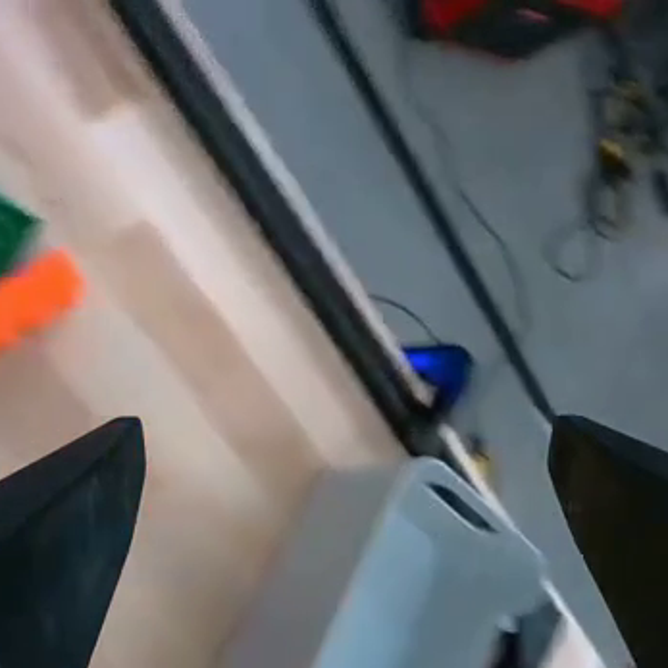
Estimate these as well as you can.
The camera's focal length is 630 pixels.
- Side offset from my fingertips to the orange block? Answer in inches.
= 5.0 to the left
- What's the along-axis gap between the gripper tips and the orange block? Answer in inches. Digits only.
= 6.3
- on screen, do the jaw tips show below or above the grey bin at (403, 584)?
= above
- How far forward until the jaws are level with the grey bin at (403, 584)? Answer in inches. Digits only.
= 9.1
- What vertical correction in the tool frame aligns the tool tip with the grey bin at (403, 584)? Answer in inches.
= 9.3 down
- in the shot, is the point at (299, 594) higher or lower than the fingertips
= lower
